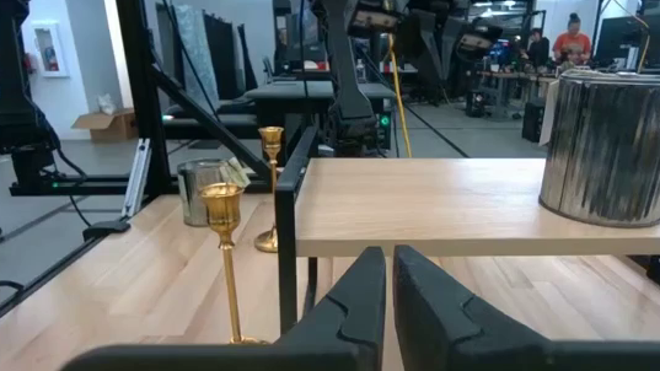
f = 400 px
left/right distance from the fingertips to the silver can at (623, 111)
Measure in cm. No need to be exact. Right by 15 cm
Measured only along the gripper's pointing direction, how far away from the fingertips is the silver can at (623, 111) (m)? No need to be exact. 0.14 m
